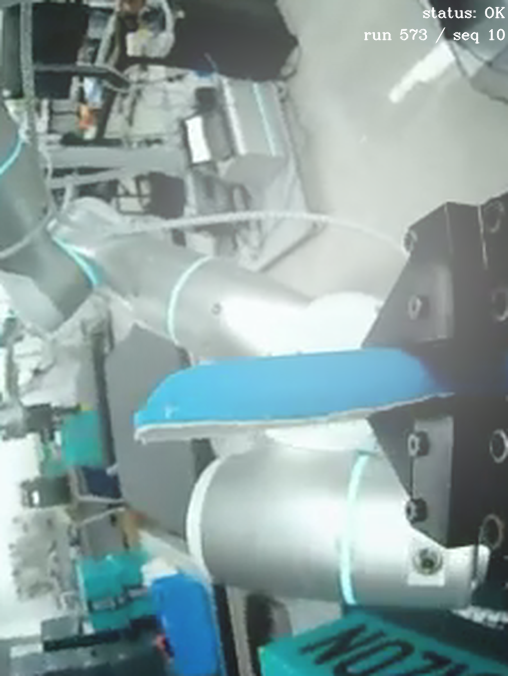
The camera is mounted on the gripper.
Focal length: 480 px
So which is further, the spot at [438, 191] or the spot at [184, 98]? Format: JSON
{"value": "spot at [184, 98]"}
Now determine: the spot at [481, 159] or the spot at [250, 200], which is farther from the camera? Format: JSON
{"value": "spot at [250, 200]"}
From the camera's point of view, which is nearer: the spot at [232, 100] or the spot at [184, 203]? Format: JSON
{"value": "spot at [232, 100]"}
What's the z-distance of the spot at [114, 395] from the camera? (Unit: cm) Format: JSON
{"value_cm": 214}
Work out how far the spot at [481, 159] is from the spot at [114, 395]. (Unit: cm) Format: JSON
{"value_cm": 178}
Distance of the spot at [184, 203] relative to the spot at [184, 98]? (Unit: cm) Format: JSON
{"value_cm": 56}
